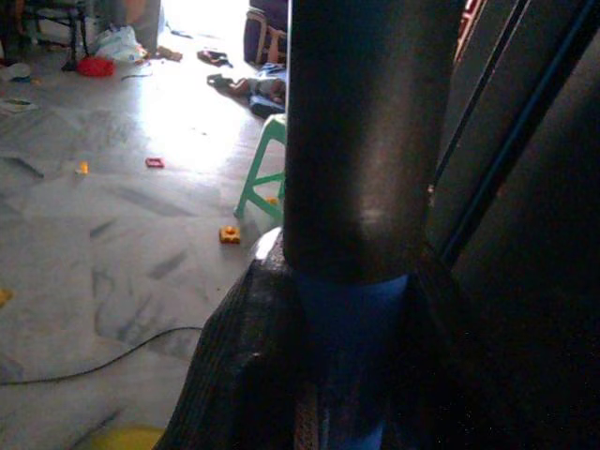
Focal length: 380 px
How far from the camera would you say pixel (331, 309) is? 2.5 in.
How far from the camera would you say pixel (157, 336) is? 38.8 in.
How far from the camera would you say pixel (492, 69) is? 14.0 in.
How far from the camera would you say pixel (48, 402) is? 31.6 in.
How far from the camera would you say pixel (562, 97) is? 14.6 in.
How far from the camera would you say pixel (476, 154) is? 16.1 in.
